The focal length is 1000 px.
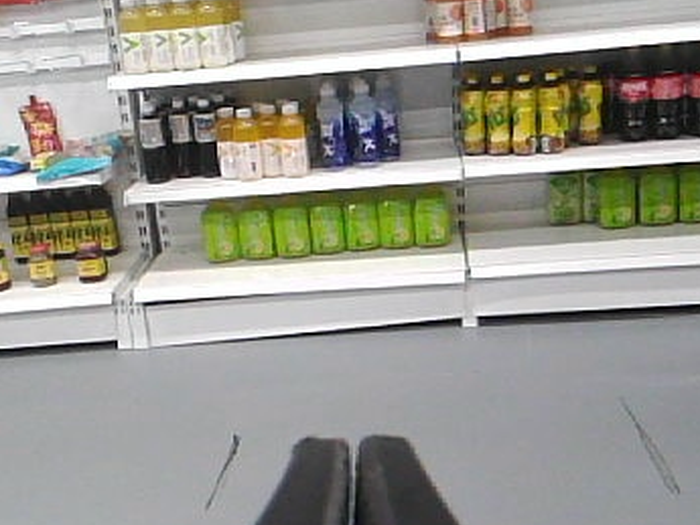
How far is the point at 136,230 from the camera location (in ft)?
9.77

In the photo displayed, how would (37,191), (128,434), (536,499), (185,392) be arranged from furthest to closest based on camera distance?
(37,191), (185,392), (128,434), (536,499)

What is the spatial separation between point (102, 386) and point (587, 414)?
1.15 meters

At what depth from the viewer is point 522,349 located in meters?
2.44

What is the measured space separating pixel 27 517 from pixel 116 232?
3.794 feet

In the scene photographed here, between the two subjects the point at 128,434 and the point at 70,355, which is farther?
the point at 70,355

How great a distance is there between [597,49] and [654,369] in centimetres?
78.7

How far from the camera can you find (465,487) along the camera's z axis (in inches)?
73.67

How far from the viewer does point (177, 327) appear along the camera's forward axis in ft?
8.66

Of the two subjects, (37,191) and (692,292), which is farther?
(37,191)

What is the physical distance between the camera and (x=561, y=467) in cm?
191.1

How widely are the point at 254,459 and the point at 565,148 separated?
115.0 centimetres

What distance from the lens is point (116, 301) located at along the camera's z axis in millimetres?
2621

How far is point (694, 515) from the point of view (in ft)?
5.66

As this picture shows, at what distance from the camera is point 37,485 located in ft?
6.66

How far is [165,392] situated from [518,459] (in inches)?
34.93

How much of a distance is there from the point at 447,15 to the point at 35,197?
1.27m

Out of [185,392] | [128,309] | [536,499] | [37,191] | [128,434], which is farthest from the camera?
[37,191]

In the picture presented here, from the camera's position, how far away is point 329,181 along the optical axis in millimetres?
2558

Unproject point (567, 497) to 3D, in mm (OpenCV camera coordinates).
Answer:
(389, 424, 1813)

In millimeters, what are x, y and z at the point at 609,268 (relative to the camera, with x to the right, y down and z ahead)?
(648, 16, 2520)

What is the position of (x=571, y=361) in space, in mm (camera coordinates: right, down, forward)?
(515, 233, 2351)

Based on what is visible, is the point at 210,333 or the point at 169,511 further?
the point at 210,333
